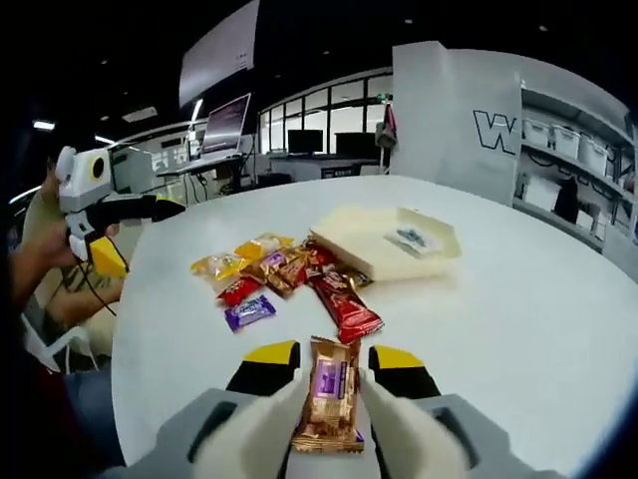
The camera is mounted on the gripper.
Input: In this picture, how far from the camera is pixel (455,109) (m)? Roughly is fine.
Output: Roughly 1.78 meters from the viewpoint.
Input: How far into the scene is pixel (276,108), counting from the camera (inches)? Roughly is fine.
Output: It's 184 inches away.
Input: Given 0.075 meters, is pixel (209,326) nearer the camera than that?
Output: No
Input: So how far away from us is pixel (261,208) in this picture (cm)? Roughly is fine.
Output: It's about 48 centimeters away.
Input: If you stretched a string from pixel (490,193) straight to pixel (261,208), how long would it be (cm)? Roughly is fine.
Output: I get 250 centimeters.
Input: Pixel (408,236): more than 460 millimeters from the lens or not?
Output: No
